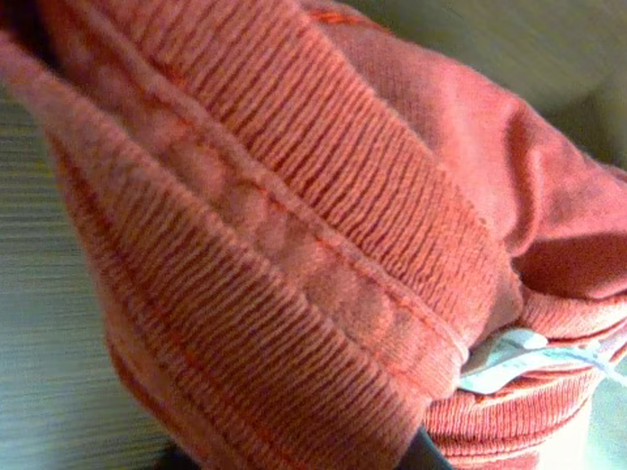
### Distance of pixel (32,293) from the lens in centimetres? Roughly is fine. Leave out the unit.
10

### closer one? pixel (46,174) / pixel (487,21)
pixel (46,174)

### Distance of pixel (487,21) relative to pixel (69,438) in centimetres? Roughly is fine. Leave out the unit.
16

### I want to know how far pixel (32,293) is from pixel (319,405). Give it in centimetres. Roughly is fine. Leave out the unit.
7

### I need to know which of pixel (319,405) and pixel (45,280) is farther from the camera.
pixel (45,280)

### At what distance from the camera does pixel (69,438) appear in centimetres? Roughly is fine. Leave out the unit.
11

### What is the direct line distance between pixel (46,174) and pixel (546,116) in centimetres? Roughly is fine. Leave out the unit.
14

